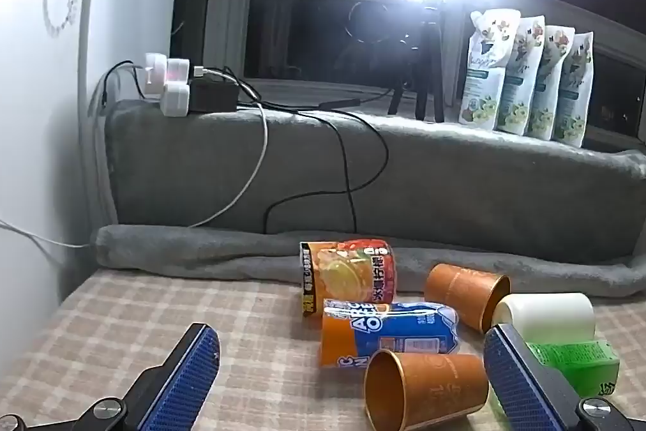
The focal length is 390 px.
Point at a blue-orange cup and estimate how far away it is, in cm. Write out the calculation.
Location: (389, 331)
Edge pixels: (321, 333), (458, 336)
Size in the image = √((458 - 321)² + (336 - 333)²) = 137 px
Actual size ≈ 11.9 cm
Distance = focal length · actual size / size in the image = 390 · 11.9 / 137 = 33.9 cm
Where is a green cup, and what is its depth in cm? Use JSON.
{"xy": [577, 362], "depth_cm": 28.2}
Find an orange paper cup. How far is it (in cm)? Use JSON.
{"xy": [426, 391], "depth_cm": 25.5}
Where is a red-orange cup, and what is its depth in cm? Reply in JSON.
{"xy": [350, 274], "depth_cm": 38.8}
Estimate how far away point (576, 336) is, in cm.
33.1
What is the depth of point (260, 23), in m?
1.113
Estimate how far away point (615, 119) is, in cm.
124.6
